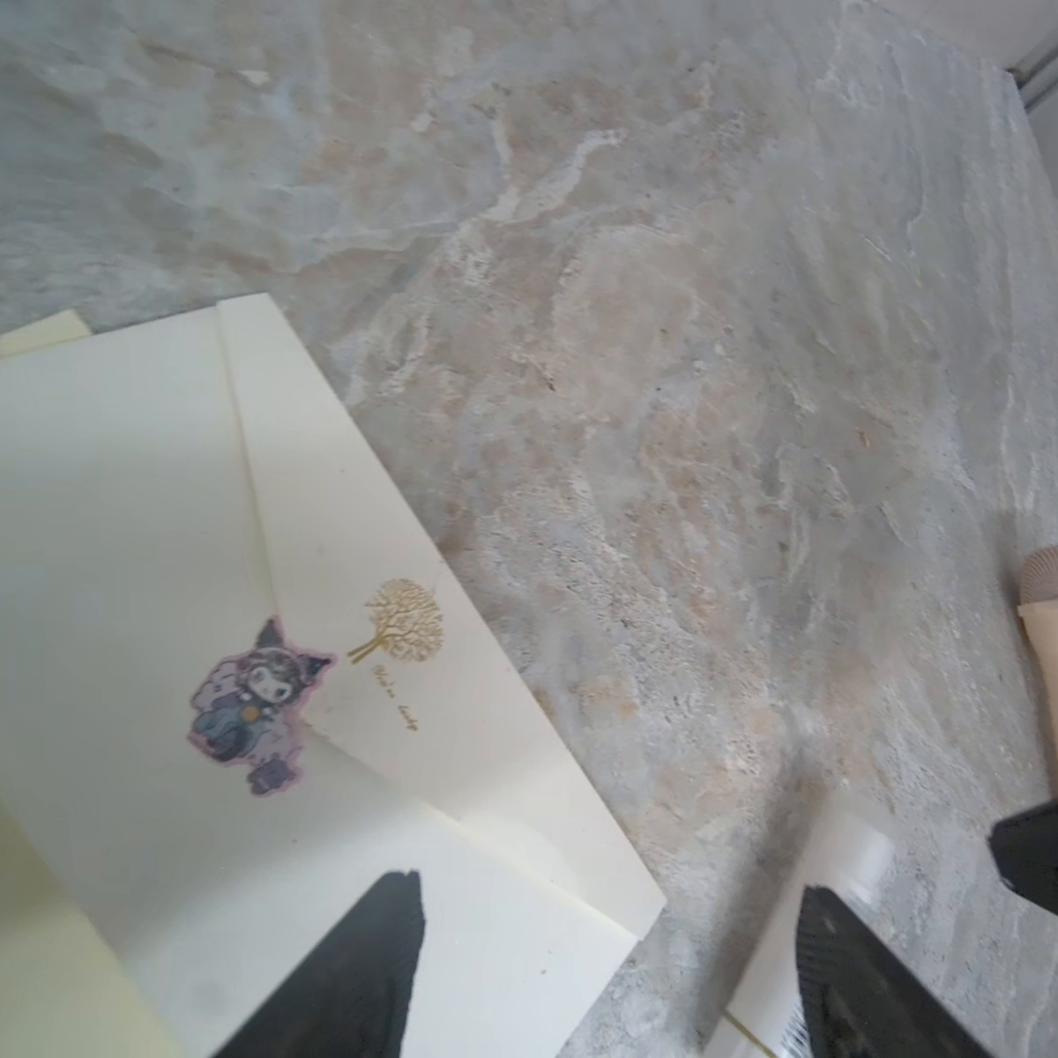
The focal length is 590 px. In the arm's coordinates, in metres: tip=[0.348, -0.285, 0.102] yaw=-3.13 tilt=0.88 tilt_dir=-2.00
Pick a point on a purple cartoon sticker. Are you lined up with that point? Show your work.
Purple cartoon sticker: at (259, 706)
Going straight down, the gripper lands at: (458, 842)
Gap right in the picture ≈ -0.056 m
Gap up in the picture ≈ 0.035 m
Picture right, in the arm's axes = (cos(yaw), sin(yaw)) = (cos(-3.13), sin(-3.13)) = (-1.000, -0.012)
Picture up, in the arm's axes = (-sin(yaw), cos(yaw)) = (0.012, -1.000)
Move = gap right · picture right + gap up · picture up = -0.056 · (-1.000, -0.012) + 0.035 · (0.012, -1.000) = (0.056, -0.034) m
Target = tip + move = (0.348, -0.285) + (0.056, -0.034) = (0.404, -0.319) m
Length of the move = √(0.056² + (-0.034)²) = 0.066 m
Lined up (within 0.02 m)? 0.066 ≥ 0.02, so no
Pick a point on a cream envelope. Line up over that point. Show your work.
Cream envelope: at (65, 567)
Going straight down, the gripper lands at: (458, 842)
Gap right in the picture ≈ -0.102 m
Gap up in the picture ≈ 0.064 m
Picture right, in the arm's axes = (cos(yaw), sin(yaw)) = (cos(-3.13), sin(-3.13)) = (-1.000, -0.012)
Picture up, in the arm's axes = (-sin(yaw), cos(yaw)) = (0.012, -1.000)
Move = gap right · picture right + gap up · picture up = -0.102 · (-1.000, -0.012) + 0.064 · (0.012, -1.000) = (0.103, -0.063) m
Target = tip + move = (0.348, -0.285) + (0.103, -0.063) = (0.451, -0.348) m
Length of the move = √(0.103² + (-0.063)²) = 0.121 m
Lined up to begin with (within 0.02 m)? 0.121 ≥ 0.02, so no
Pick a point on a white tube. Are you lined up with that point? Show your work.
White tube: at (845, 860)
Going straight down, the gripper lands at: (458, 842)
Gap right in the picture ≈ 0.160 m
Gap up in the picture ≈ -0.016 m
Picture right, in the arm's axes = (cos(yaw), sin(yaw)) = (cos(-3.13), sin(-3.13)) = (-1.000, -0.012)
Picture up, in the arm's axes = (-sin(yaw), cos(yaw)) = (0.012, -1.000)
Move = gap right · picture right + gap up · picture up = 0.160 · (-1.000, -0.012) + (-0.016) · (0.012, -1.000) = (-0.160, 0.014) m
Target = tip + move = (0.348, -0.285) + (-0.160, 0.014) = (0.188, -0.271) m
Length of the move = √((-0.160)² + 0.014²) = 0.161 m
Lined up (within 0.02 m)? 0.161 ≥ 0.02, so no
